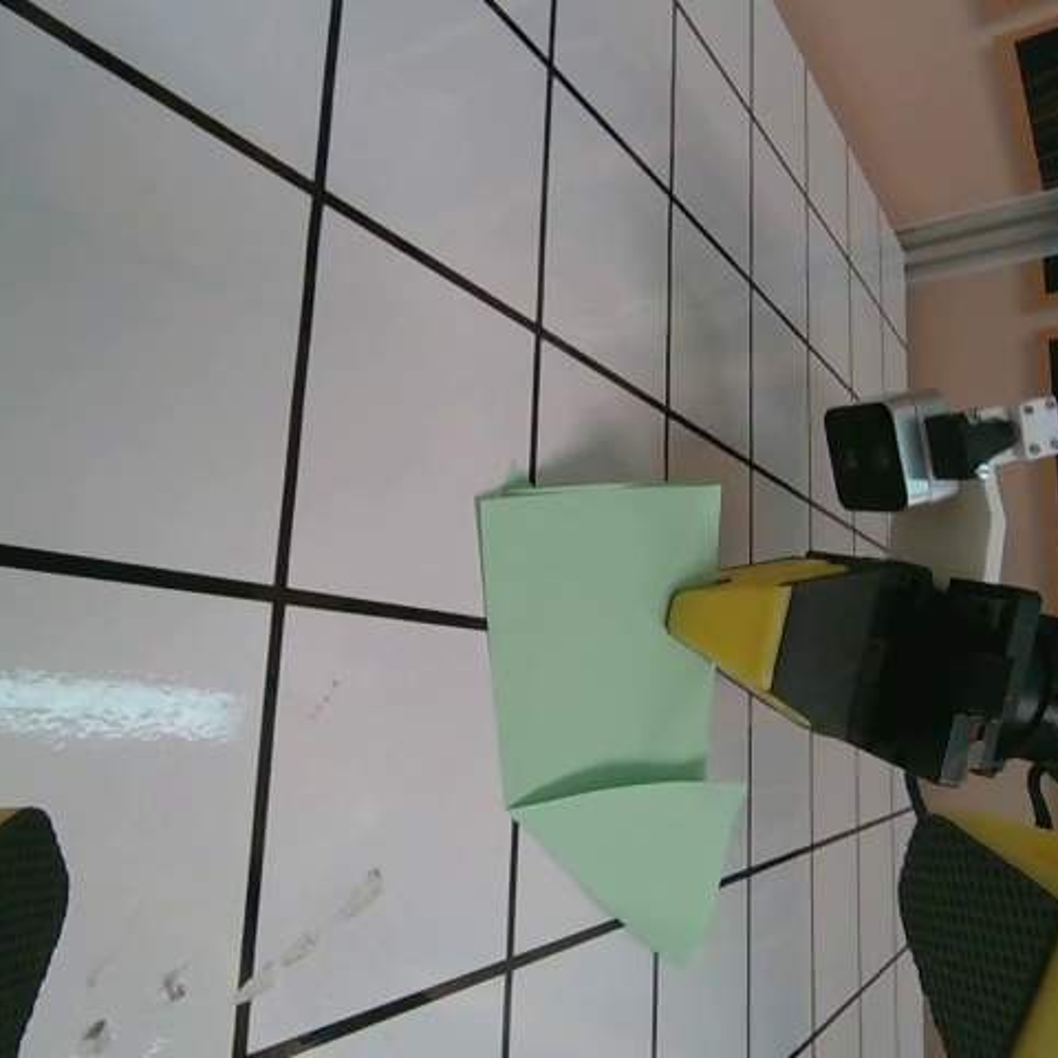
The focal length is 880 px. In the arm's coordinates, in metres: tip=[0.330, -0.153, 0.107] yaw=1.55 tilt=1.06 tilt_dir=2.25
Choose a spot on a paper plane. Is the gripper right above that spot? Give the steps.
Paper plane: at (598, 640)
Where the gripper would land: (25, 775)
Gap right in the picture ≈ 0.179 m
Gap up in the picture ≈ 0.027 m
Picture right, in the arm's axes = (cos(yaw), sin(yaw)) = (cos(1.55), sin(1.55)) = (0.021, 1.000)
Picture up, in the arm's axes = (-sin(yaw), cos(yaw)) = (-1.000, 0.021)
Move = gap right · picture right + gap up · picture up = 0.179 · (0.021, 1.000) + 0.027 · (-1.000, 0.021) = (-0.023, 0.180) m
New position = tip + move = (0.330, -0.153) + (-0.023, 0.180) = (0.307, 0.027) m
Distance to move = √((-0.023)² + 0.180²) = 0.181 m
Lined up (within 0.02 m)? 0.181 ≥ 0.02, so no
